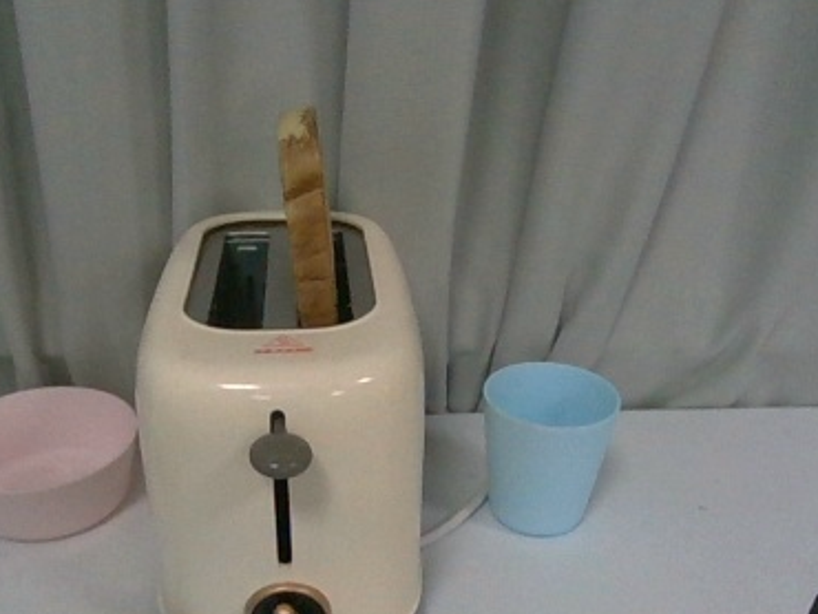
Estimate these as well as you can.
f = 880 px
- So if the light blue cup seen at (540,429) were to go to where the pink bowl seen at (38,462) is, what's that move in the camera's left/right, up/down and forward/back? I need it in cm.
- 30.6 cm left, 2.2 cm down and 10.7 cm forward
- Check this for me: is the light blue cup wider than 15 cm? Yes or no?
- No
